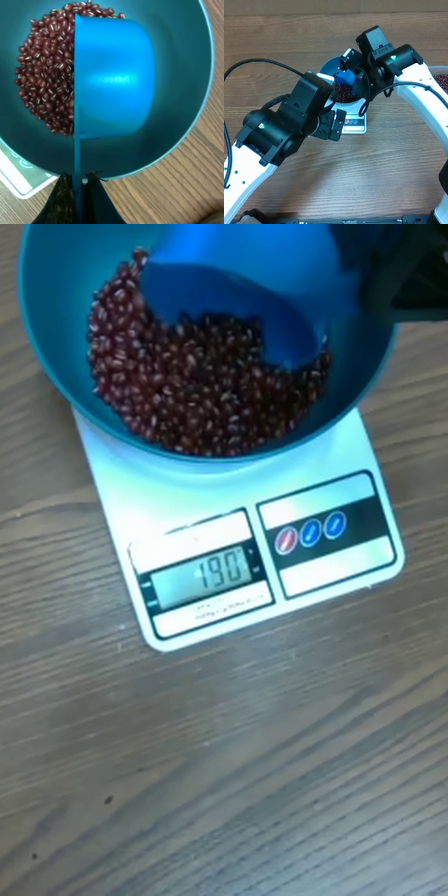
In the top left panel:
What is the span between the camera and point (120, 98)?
0.397 feet

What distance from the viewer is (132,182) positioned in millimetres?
259

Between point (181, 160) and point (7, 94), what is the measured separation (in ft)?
0.718

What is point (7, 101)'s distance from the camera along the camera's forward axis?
0.158 meters

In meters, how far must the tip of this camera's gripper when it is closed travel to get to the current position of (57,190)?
0.025

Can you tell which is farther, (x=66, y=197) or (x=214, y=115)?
(x=214, y=115)

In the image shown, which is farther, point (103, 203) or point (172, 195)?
point (172, 195)

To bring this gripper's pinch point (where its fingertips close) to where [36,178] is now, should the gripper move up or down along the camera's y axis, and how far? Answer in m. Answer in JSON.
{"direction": "down", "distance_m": 0.041}

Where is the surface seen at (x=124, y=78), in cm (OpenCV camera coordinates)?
(0.7, -1.9, 12.0)

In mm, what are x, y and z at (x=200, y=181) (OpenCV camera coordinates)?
(113, 89, 276)

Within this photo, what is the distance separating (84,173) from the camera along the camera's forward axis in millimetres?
149

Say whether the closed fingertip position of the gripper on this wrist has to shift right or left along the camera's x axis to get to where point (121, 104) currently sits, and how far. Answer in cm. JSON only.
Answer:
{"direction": "right", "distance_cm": 1.8}

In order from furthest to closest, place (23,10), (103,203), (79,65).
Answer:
(23,10)
(79,65)
(103,203)

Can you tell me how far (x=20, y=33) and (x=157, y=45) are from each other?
12.6 cm

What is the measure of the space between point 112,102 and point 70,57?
0.261ft

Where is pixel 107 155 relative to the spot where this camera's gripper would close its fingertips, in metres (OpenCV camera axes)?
(0.009, 0.002, 0.079)

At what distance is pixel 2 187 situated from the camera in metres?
0.229

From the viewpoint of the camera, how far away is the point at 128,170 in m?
0.150

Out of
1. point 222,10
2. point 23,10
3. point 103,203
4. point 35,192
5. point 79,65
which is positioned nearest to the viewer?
point 103,203

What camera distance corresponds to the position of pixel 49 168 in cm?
13.9

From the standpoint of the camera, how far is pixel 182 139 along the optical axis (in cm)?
15.0

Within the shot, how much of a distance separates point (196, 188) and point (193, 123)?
6.43 inches

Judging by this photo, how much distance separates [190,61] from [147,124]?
0.063 meters

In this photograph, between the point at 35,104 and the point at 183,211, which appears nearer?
the point at 35,104

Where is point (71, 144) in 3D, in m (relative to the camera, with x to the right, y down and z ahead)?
(-0.038, 0.030, 0.185)

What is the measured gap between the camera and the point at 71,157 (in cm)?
16.4

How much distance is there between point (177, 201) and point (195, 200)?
2.5 cm
